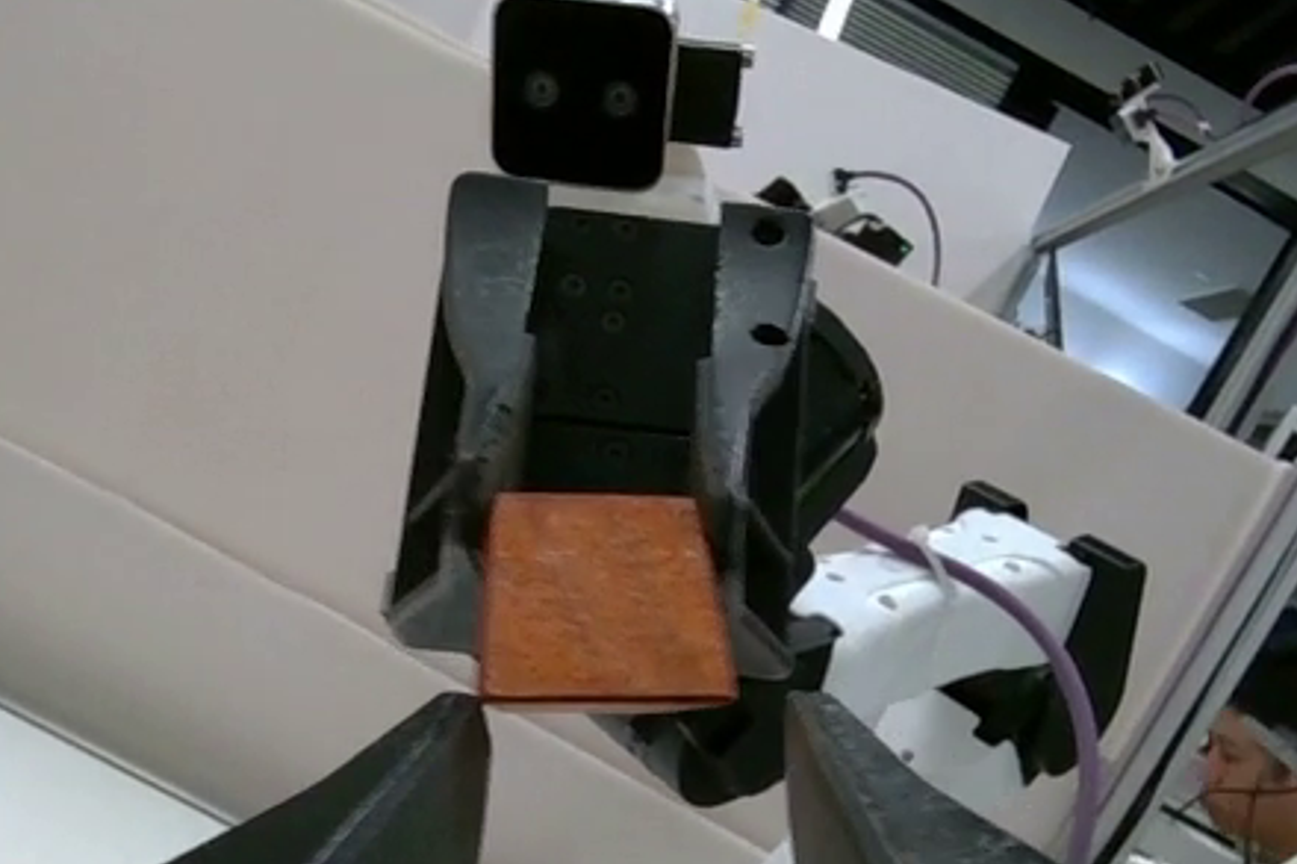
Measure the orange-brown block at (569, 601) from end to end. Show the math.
Actual span ≈ 2.8 cm
Opposite edges: (486, 599), (721, 606)
Span in the image = √((721 − 486)² + (606 − 599)²) = 235 px
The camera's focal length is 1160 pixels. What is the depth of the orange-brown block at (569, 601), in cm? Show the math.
Distance = focal length × actual span / span in the image = 1160 × 2.8 / 235 = 13.8 cm
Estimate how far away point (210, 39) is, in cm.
75.3
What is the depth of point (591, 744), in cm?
81.9
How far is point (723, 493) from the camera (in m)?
0.163
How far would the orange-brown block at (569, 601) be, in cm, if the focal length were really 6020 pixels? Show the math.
Distance = focal length × actual span / span in the image = 6020 × 2.8 / 235 = 71.7 cm
